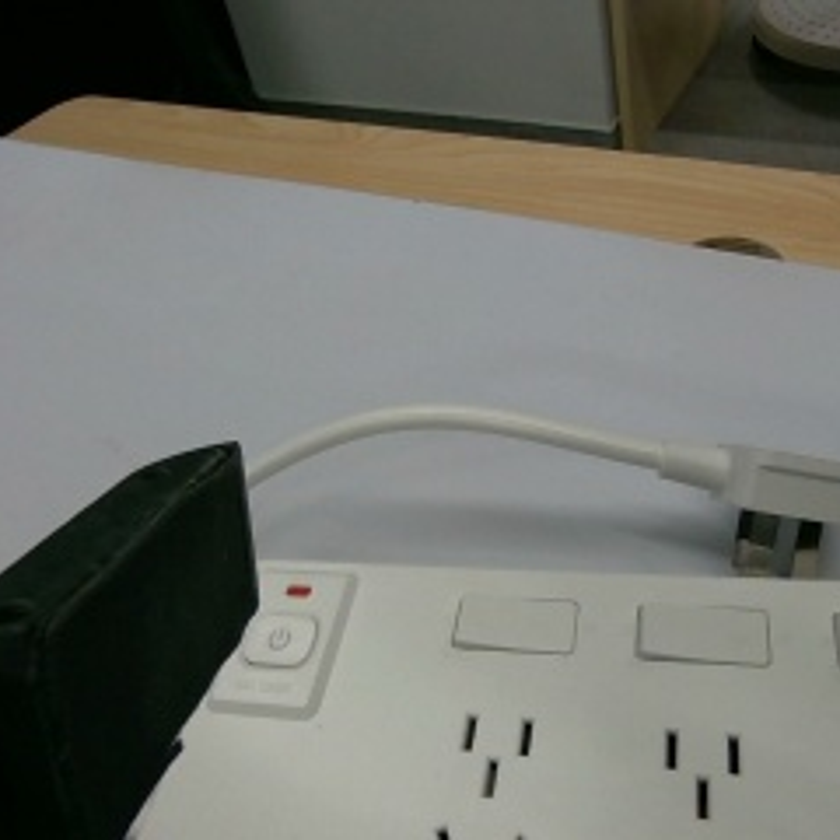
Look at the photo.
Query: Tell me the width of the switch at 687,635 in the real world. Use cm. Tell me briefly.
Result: It's about 1.3 centimetres across.
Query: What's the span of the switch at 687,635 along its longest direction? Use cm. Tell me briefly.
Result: Roughly 2.9 centimetres at its longest.
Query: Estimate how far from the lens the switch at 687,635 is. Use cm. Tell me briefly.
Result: Maybe 17.4 centimetres.
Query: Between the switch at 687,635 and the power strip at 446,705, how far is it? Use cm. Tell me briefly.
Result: Roughly 5.7 centimetres in a straight line.
